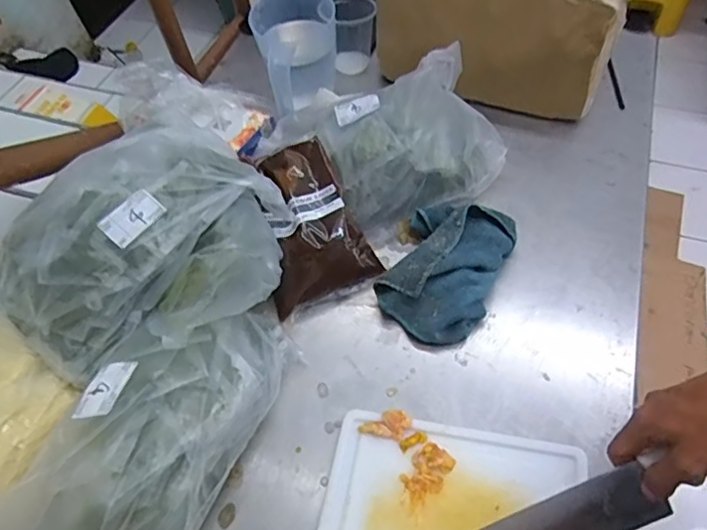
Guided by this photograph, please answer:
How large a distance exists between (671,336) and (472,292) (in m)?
0.760

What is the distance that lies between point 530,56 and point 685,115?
4.963ft

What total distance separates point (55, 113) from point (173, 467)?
1.096 meters

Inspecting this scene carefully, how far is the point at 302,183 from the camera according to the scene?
69.3cm

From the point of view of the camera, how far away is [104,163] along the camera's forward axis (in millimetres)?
646

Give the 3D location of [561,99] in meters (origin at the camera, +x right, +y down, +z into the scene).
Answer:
(0.310, -0.247, 0.804)

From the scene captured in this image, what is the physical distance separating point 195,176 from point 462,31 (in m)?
0.441

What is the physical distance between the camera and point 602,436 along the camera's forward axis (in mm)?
552

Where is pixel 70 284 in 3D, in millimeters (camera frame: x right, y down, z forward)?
(-285, 20, 576)

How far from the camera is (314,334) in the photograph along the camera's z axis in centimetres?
65.8

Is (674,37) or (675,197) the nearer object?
(675,197)

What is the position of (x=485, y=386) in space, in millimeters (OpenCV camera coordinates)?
(145, 134, 598)

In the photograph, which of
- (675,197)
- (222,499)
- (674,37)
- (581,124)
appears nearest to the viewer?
(222,499)

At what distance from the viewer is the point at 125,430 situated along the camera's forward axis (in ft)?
1.634

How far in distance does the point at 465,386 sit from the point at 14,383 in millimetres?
448

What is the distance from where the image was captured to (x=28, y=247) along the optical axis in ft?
1.977

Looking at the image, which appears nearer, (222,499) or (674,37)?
(222,499)

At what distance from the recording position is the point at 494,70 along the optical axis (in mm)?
809

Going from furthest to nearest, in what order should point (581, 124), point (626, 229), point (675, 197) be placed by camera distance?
1. point (675, 197)
2. point (581, 124)
3. point (626, 229)

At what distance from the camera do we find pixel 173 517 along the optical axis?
49.5 cm

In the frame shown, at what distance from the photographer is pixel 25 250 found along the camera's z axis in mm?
603

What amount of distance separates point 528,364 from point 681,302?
29.84 inches

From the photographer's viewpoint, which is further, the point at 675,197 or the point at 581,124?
the point at 675,197
